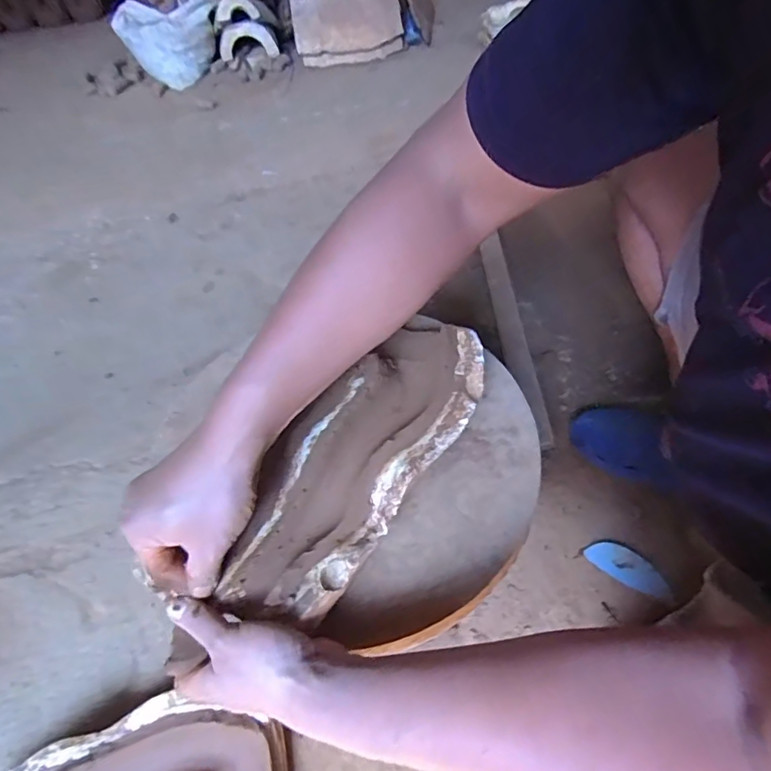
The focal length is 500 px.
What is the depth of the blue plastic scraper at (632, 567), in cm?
69.6
